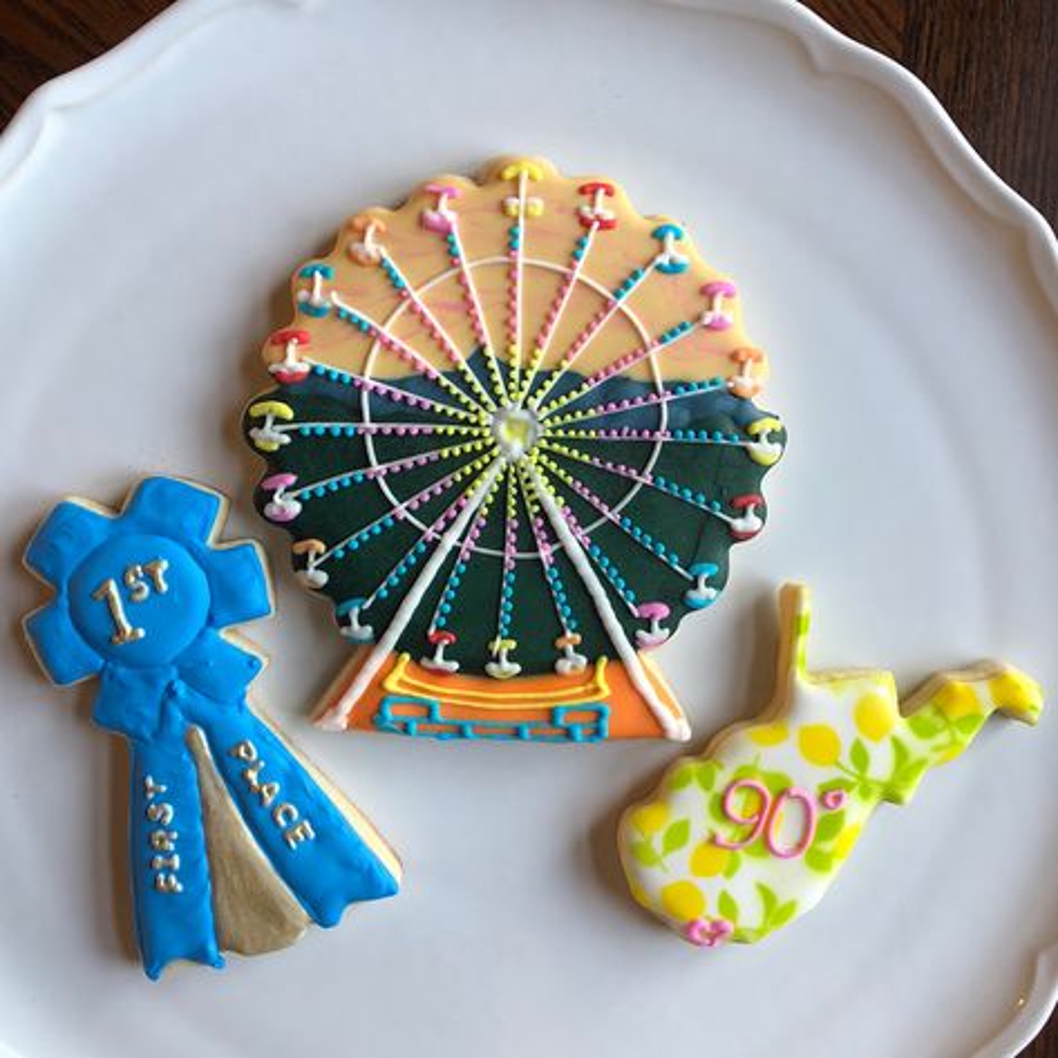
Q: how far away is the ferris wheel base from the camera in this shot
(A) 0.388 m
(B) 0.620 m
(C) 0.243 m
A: A
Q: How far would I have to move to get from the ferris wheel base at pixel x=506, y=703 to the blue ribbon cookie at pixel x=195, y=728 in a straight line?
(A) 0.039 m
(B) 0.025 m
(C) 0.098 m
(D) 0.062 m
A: D
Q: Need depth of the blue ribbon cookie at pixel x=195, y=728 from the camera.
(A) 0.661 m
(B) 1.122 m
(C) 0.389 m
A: C
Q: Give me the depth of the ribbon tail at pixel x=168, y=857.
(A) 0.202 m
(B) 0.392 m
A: B
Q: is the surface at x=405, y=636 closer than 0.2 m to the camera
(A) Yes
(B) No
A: B
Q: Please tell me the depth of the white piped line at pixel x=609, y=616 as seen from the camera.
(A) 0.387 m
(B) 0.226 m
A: A
